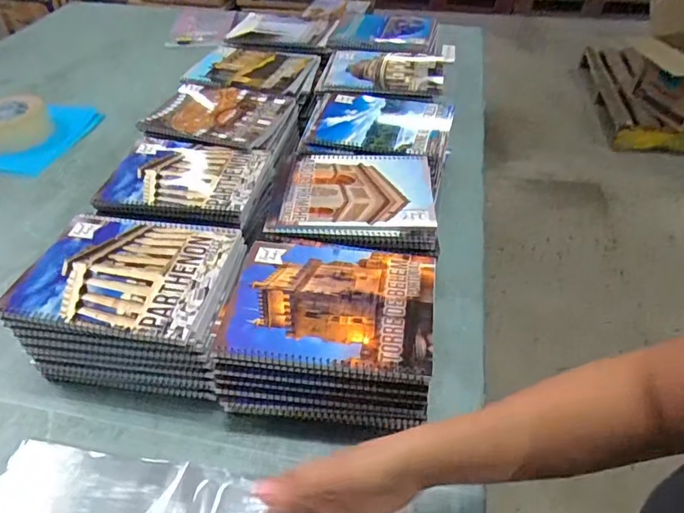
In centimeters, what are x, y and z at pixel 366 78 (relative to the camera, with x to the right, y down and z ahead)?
(4.2, -30.5, 85.4)

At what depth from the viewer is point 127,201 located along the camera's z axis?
0.62 meters

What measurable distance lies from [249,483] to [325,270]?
0.21 m

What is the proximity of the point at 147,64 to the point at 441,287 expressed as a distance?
1.00 m

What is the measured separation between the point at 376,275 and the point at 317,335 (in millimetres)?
95

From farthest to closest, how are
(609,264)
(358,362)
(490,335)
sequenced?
(609,264) > (490,335) > (358,362)

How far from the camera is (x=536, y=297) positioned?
5.961 ft

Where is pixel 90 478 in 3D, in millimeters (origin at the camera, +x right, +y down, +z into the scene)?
(-235, 208, 464)

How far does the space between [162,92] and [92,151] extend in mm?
481

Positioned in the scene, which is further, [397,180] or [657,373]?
[397,180]

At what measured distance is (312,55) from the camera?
0.95 m

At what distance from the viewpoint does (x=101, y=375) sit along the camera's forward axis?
50.6 centimetres

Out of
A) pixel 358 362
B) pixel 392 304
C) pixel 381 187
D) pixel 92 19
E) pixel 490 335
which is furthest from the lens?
pixel 490 335

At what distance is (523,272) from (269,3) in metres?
1.43

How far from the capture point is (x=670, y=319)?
1.76 metres

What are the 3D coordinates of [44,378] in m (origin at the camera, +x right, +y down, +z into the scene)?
(-0.327, 0.134, 0.544)

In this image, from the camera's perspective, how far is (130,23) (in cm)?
124.2

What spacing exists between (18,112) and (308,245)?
0.74m

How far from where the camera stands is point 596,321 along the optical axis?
1.75 metres

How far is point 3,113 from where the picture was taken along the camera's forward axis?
0.93 metres

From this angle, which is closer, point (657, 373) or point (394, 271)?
point (657, 373)

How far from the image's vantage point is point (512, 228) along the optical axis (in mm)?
1988

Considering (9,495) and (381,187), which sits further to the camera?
(381,187)
